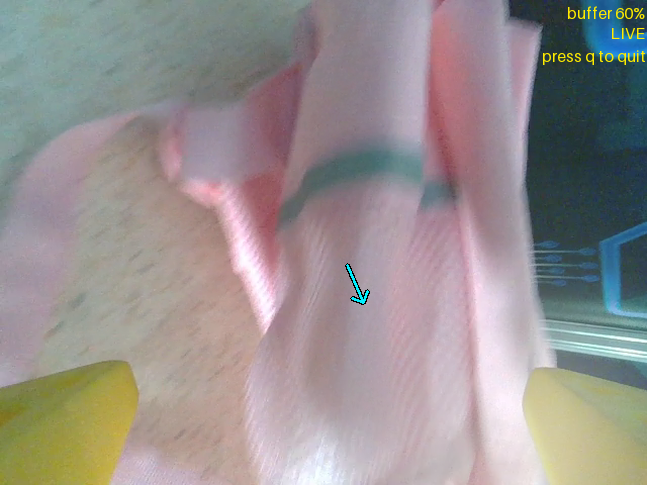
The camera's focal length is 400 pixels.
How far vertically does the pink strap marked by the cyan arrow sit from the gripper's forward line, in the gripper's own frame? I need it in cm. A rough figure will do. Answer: 1 up
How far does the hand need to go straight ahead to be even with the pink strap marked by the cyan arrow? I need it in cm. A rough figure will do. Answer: 2
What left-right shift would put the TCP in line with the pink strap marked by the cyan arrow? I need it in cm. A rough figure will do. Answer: 1 to the right
